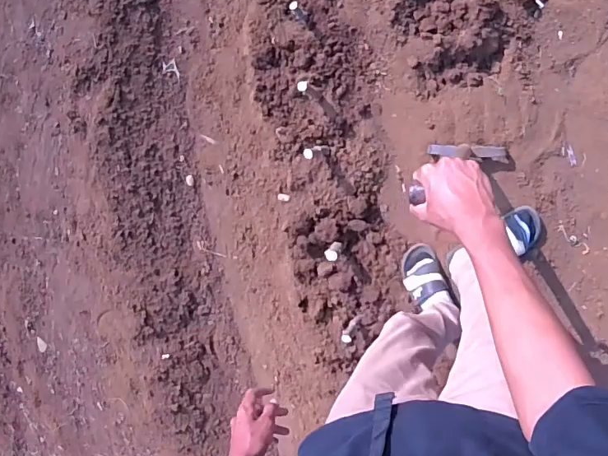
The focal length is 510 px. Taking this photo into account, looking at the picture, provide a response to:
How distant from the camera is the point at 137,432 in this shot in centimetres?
182.0

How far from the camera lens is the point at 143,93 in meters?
1.632

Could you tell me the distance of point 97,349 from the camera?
1.801 metres

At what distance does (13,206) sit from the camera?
1879 millimetres

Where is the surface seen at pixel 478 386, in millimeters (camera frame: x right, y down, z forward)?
(228, 219, 632)

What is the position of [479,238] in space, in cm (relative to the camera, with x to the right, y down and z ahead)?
(18.5, 1.2, 51.2)

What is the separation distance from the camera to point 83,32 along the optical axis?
155.6 cm

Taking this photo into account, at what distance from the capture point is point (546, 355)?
0.385 m

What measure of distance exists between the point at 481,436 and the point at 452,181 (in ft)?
1.000

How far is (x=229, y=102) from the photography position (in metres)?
1.554

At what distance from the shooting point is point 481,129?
1.210 meters

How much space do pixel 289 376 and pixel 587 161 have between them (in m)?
1.134

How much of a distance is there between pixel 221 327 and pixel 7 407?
4.801ft

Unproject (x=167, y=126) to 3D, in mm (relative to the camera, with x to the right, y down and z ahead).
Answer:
(-475, -336, 1664)

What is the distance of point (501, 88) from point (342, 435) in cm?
97.5

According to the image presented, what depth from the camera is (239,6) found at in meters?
1.447

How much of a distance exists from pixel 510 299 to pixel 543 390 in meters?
0.100
